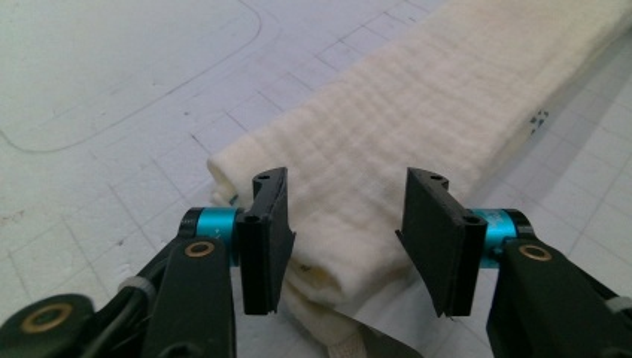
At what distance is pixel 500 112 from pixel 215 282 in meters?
0.126

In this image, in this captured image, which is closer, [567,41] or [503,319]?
[503,319]

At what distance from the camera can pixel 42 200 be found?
0.428 feet

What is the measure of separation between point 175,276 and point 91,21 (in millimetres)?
207

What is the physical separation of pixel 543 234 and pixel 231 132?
135 millimetres

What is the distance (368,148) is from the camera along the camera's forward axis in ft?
0.412

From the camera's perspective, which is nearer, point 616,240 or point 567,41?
point 616,240

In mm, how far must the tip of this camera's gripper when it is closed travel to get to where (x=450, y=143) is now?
47

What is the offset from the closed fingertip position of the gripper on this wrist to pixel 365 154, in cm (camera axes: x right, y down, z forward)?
(0.9, -1.7, 1.0)

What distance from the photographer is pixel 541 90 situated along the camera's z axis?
146 mm

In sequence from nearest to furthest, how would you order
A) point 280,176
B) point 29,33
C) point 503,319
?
point 503,319
point 280,176
point 29,33

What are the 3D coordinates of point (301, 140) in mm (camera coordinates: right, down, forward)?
(-6, -15, 126)

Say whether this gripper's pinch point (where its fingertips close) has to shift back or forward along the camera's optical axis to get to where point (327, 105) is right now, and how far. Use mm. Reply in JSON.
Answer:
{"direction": "forward", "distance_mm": 25}

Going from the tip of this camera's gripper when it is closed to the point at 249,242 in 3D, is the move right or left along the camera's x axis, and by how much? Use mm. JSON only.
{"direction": "left", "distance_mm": 24}

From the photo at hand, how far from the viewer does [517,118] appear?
13.0 cm

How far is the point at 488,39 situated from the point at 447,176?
10.2cm

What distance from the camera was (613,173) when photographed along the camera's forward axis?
0.137 m

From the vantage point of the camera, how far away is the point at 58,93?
0.534ft

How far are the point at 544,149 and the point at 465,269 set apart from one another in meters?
0.109

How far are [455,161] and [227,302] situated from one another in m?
0.092

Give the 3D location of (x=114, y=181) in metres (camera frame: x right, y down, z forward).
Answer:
(-0.085, 0.001, 0.135)

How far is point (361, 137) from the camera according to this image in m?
0.130

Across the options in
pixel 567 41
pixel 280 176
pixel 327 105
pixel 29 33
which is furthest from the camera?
pixel 29 33

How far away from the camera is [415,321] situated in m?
0.092

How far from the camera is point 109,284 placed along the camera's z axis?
113mm

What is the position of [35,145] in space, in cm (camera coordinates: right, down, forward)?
(-12.7, -1.5, 14.5)
